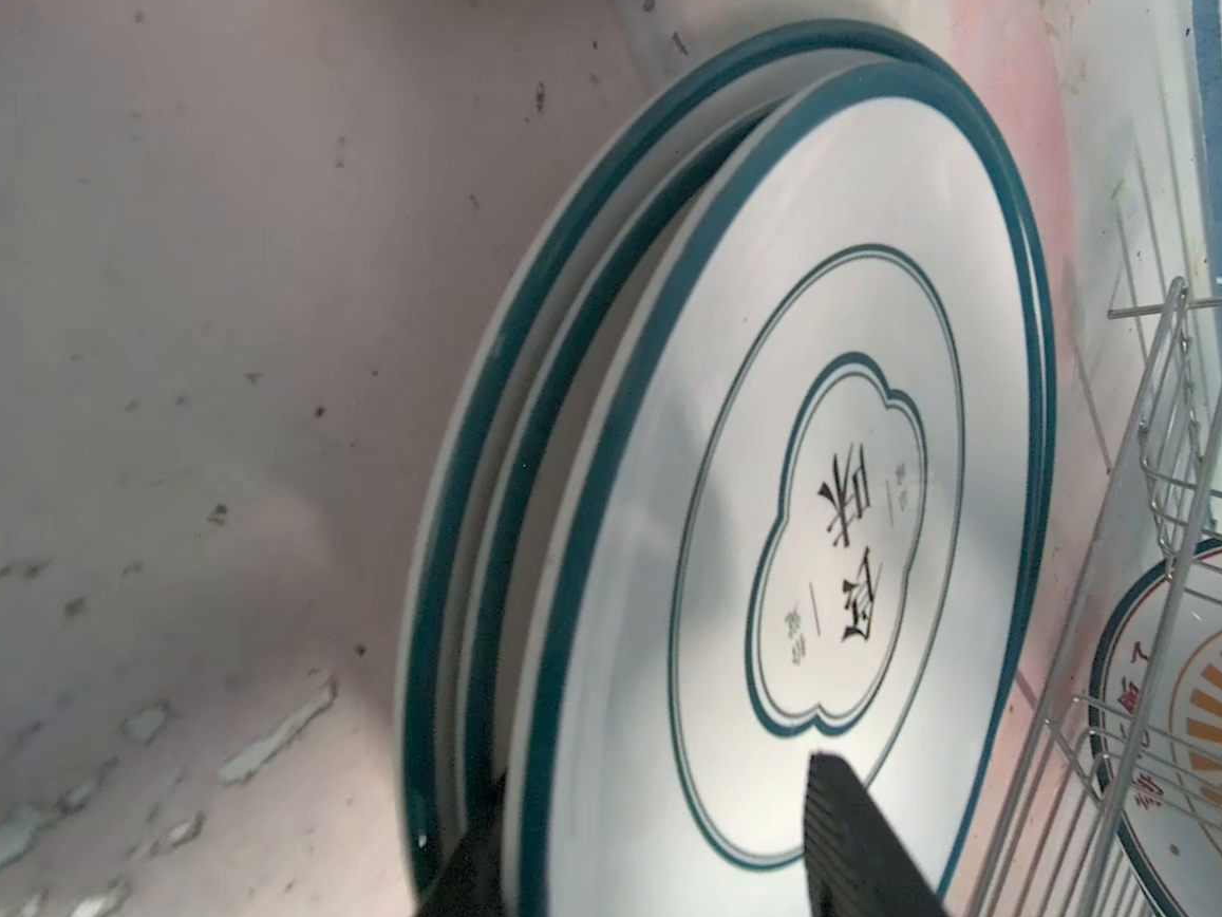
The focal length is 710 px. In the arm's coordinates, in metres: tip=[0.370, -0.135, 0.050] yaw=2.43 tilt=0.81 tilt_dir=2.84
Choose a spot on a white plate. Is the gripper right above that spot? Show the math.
White plate: pixel (787, 586)
Spot straight below the gripper: (592, 736)
Error right in the image ≈ 0.053 m
Error up in the image ≈ 0.002 m
Image right, in the arm's axes = (cos(yaw), sin(yaw)) = (cos(2.43), sin(2.43)) = (-0.757, 0.653)
Image up, in the arm's axes = (-sin(yaw), cos(yaw)) = (-0.653, -0.757)
Move = error right × image right + error up × image up = 0.053 × (-0.757, 0.653) + 0.002 × (-0.653, -0.757) = (-0.041, 0.033) m
Goal = tip + move = (0.370, -0.135) + (-0.041, 0.033) = (0.329, -0.102) m
Distance to move = √((-0.041)² + 0.033²) = 0.053 m
Lined up (within 0.02 m)? 0.053 ≥ 0.02, so no
